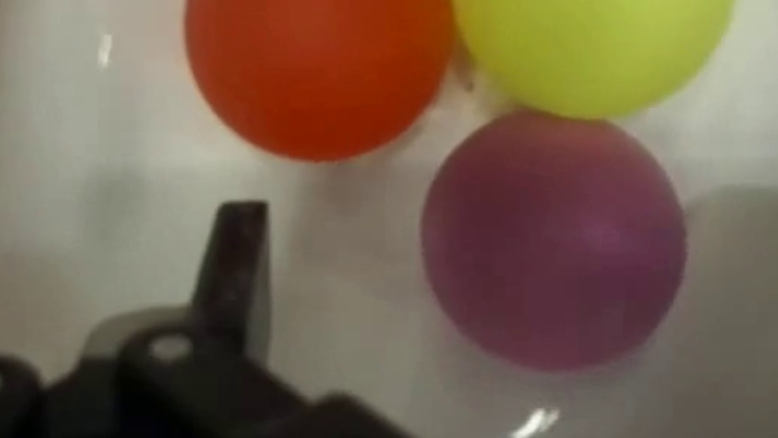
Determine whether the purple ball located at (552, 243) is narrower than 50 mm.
Yes.
